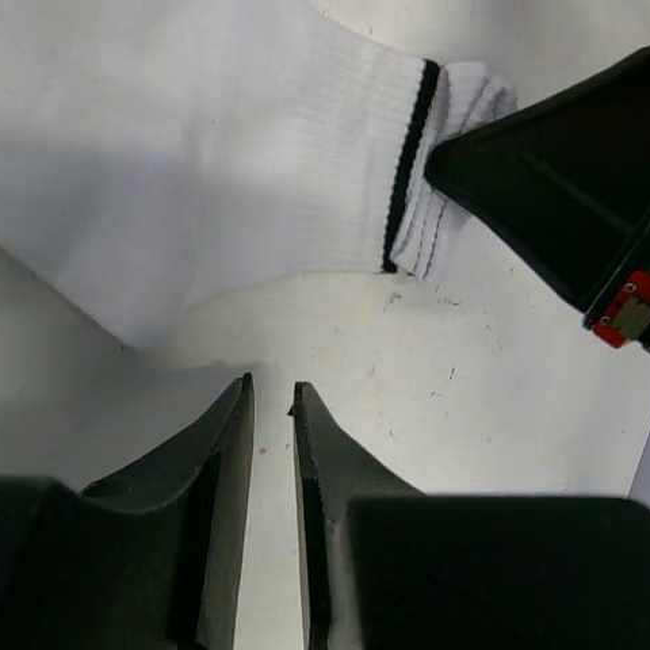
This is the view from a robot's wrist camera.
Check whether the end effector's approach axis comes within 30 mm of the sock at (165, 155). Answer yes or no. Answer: No
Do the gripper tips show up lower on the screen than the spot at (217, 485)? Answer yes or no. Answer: No.
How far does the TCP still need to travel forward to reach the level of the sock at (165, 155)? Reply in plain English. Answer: 37 mm in the pointing direction.
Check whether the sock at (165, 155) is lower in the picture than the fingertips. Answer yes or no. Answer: No.
